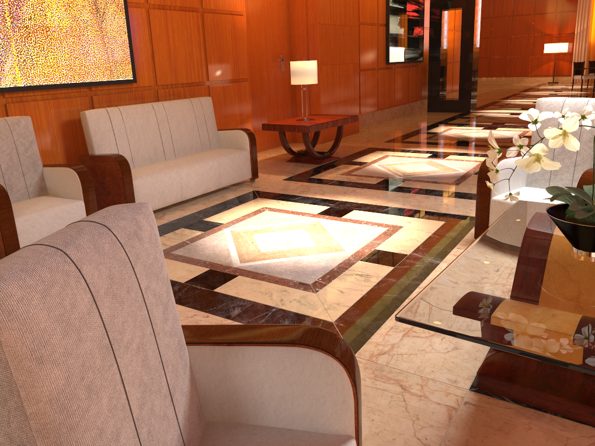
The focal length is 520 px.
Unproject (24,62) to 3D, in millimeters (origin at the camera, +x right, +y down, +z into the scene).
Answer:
(-2190, -1292, 4109)

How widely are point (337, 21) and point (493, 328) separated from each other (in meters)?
7.33

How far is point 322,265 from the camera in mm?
3339

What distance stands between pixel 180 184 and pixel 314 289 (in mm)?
2217

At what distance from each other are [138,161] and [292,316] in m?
2.77

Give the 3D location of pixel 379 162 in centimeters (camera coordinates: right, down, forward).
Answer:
(103, -76, 647)

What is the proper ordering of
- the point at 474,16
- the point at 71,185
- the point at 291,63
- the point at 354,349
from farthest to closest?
the point at 474,16 > the point at 291,63 > the point at 71,185 > the point at 354,349

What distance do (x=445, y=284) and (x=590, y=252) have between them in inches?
25.4

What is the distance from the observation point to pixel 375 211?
445 cm

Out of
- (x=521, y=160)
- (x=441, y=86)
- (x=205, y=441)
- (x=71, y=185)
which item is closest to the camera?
(x=205, y=441)

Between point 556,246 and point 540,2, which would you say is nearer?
point 556,246

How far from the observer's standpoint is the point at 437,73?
11555 mm

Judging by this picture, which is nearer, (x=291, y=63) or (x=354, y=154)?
(x=291, y=63)

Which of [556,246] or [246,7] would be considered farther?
[246,7]

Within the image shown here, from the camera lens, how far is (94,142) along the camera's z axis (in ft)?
14.6

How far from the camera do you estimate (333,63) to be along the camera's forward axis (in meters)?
8.06

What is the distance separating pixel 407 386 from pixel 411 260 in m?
1.36

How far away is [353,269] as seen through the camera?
10.6ft

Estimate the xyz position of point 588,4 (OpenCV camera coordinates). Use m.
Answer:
(10.90, -8.15, 19.03)

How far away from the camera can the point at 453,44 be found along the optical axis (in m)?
13.6

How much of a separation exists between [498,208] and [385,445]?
205cm

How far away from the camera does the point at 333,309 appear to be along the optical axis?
276cm

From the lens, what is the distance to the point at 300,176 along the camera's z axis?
19.3 ft
